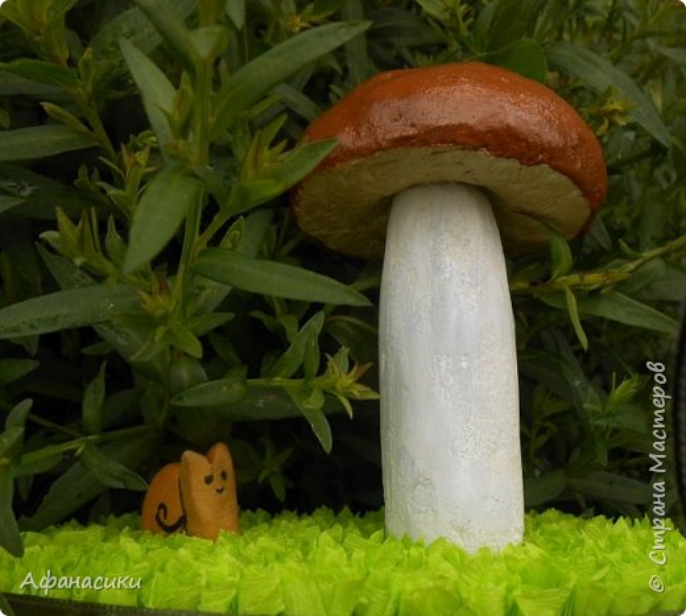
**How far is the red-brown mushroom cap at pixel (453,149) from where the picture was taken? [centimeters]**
about 65.3cm

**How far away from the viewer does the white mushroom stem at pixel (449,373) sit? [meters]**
about 0.684m

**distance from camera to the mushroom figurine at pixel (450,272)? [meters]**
about 0.692m

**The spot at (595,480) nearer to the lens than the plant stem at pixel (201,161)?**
no

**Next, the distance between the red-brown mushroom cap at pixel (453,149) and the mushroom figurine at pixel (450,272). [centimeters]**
about 6.3cm

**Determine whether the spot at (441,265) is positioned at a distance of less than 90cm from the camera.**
yes

